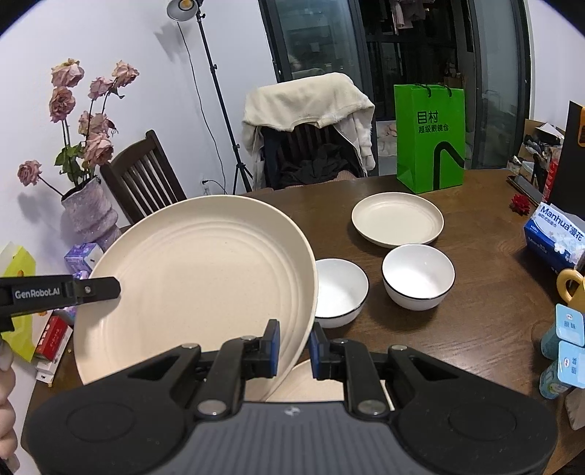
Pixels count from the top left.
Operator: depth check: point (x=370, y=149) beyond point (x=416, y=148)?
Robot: Yes.
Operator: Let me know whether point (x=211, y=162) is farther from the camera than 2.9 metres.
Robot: No.
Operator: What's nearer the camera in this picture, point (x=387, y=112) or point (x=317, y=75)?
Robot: Point (x=317, y=75).
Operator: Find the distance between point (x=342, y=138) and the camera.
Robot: ~1.32 metres.
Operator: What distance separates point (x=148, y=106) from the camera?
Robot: ~1.04 metres.
